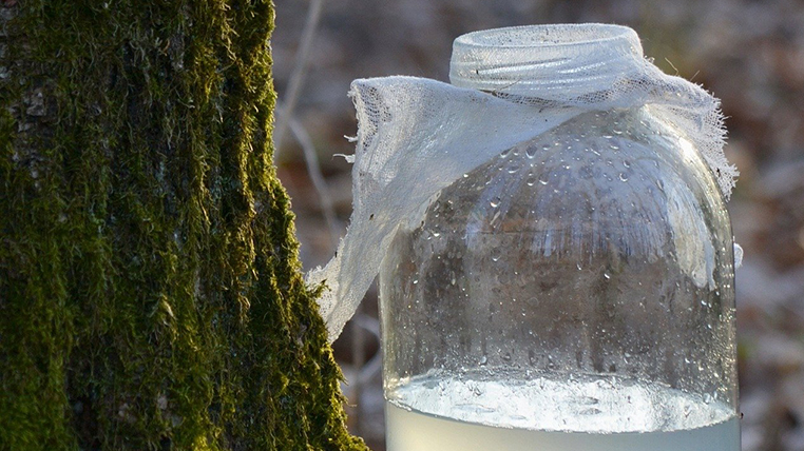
the jar neck range from camera: 0.733 metres
far object pixel <136, 200> vs the jar mouth rim: the jar mouth rim
3D dist pixel <502, 223> to the jar mouth rim @ <548, 36>: 0.089 metres
the cheesecloth cover @ <491, 124>–the jar neck @ <547, 59> distance: 0.039 metres
the cheesecloth cover range from camera: 0.735 metres
